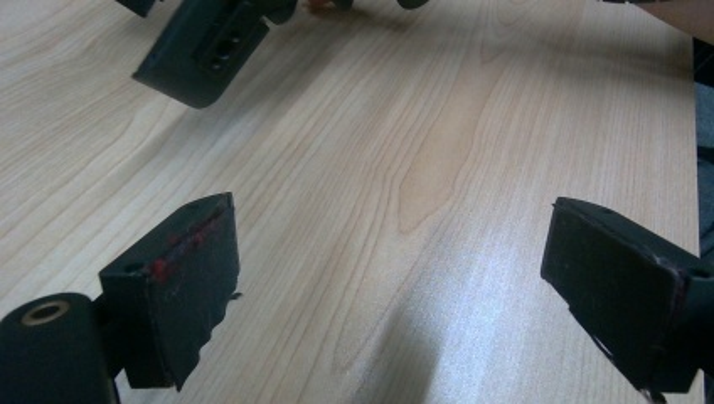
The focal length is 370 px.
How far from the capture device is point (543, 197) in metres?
0.172

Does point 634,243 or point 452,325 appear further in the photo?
point 452,325

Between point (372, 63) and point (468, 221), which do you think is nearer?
point (468, 221)

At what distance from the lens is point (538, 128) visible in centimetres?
19.5

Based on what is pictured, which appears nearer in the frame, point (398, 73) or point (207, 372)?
point (207, 372)

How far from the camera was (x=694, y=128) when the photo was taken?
0.211m

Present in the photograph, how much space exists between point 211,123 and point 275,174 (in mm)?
41

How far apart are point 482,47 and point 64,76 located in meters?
0.225

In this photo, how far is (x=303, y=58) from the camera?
20.0cm

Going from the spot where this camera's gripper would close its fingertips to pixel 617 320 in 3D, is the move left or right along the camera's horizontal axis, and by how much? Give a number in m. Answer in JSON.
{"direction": "right", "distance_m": 0.042}

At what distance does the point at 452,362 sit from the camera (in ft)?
0.423

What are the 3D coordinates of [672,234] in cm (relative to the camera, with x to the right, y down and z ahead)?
(14.7, 1.5, 16.9)

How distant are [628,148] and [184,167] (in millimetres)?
225

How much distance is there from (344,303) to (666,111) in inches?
8.85

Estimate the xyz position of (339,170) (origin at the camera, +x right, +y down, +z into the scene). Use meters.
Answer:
(-0.008, -0.014, 0.165)

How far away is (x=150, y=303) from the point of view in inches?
2.38

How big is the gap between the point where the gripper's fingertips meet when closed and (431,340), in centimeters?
5.0

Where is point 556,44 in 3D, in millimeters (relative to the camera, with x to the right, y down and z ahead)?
(130, -103, 237)

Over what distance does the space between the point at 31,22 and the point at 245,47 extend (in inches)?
5.88

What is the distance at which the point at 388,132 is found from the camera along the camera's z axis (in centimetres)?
18.0

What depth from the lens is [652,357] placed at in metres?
0.065

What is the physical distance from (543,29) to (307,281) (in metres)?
0.232

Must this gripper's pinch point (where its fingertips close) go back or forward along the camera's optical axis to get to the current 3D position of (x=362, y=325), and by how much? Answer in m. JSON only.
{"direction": "forward", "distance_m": 0.018}

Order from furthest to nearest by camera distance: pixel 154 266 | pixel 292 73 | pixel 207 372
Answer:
pixel 292 73
pixel 207 372
pixel 154 266

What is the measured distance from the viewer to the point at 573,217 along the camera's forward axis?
3.30 inches

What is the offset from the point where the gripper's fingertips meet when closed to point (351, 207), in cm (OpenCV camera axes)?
(-1.2, -0.5, 4.2)

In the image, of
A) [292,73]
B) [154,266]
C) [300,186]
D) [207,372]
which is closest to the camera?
[154,266]
